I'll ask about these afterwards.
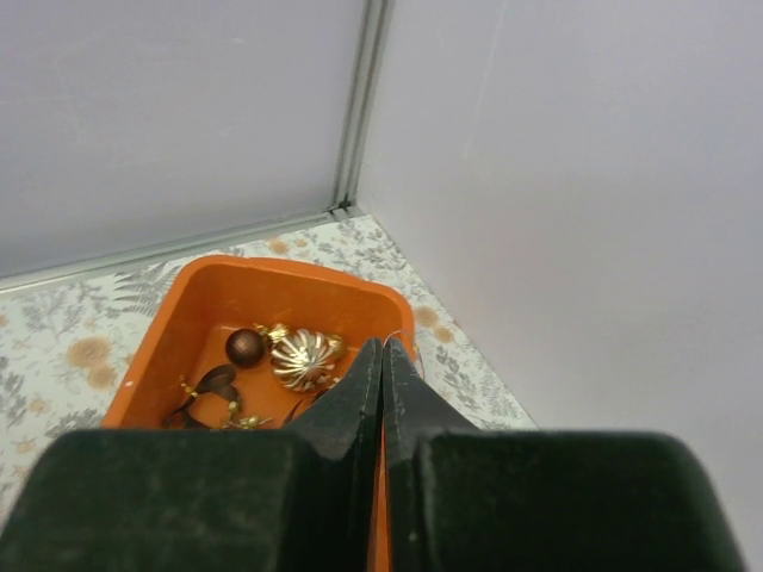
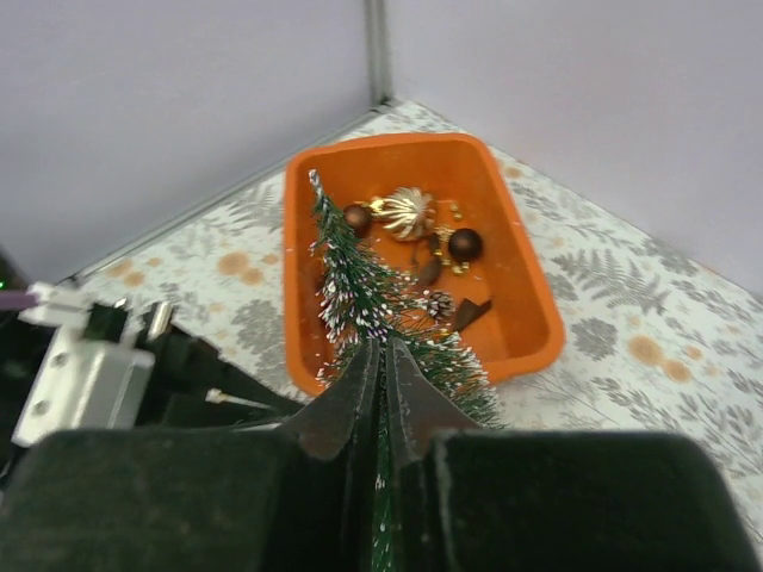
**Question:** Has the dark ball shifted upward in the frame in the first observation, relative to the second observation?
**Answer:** no

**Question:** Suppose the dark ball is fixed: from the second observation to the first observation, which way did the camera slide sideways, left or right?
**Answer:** right

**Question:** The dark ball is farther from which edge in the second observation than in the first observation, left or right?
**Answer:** left

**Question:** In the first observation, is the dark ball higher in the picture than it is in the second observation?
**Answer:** no

